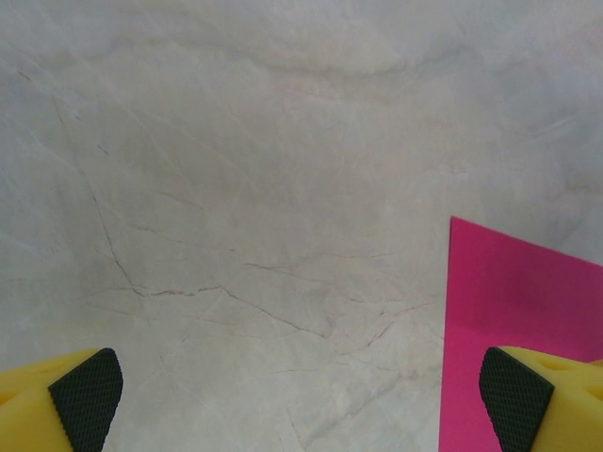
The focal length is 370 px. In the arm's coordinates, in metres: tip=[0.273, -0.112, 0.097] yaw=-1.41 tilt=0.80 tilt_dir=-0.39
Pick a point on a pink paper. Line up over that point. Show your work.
Pink paper: pixel (522, 294)
Spot straight below the gripper: (212, 341)
Offset right in the picture ≈ 0.220 m
Offset up in the picture ≈ 0.021 m
Picture right, in the arm's axes = (cos(yaw), sin(yaw)) = (cos(-1.41), sin(-1.41)) = (0.160, -0.987)
Picture up, in the arm's axes = (-sin(yaw), cos(yaw)) = (0.987, 0.160)
Move = offset right × picture right + offset up × picture up = 0.220 × (0.160, -0.987) + 0.021 × (0.987, 0.160) = (0.056, -0.214) m
New position = tip + move = (0.273, -0.112) + (0.056, -0.214) = (0.329, -0.326) m
Distance to move = √(0.056² + (-0.214)²) = 0.221 m
Already lined up (within 0.02 m)? 0.221 ≥ 0.02, so no
